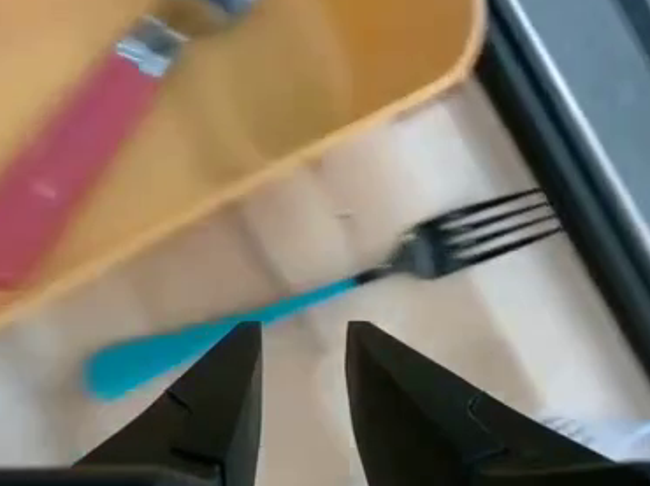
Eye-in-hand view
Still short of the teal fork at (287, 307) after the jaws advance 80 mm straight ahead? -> Yes.
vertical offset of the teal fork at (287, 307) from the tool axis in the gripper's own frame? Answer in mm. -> Down by 45 mm.
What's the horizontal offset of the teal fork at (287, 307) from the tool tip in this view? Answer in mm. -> Left by 1 mm.
